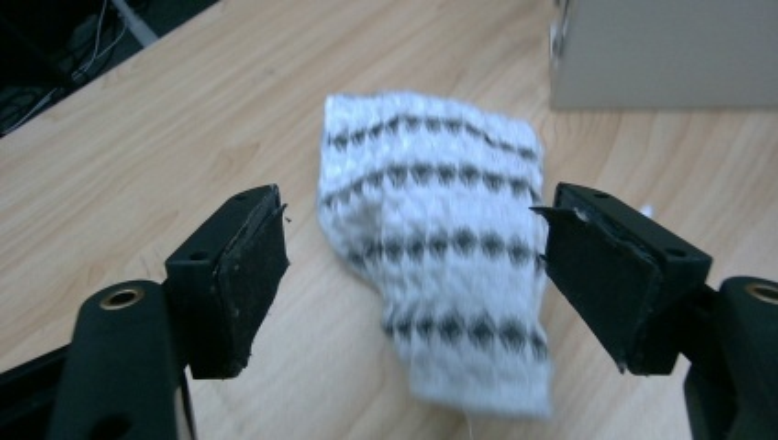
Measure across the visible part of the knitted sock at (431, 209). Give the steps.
Actual size ≈ 15.7 cm
Edge pixels: (428, 98), (437, 402)
Apparent size = √((437 - 428)² + (402 - 98)²) = 304 px
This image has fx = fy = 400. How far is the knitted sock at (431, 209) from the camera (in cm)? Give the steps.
Distance = focal length × actual size / apparent size = 400 × 15.7 / 304 = 20.7 cm
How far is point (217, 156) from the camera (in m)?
0.259
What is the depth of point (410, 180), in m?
0.195
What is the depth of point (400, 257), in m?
0.181
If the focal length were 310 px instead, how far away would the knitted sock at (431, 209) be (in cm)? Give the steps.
Distance = focal length × actual size / apparent size = 310 × 15.7 / 304 = 16.0 cm
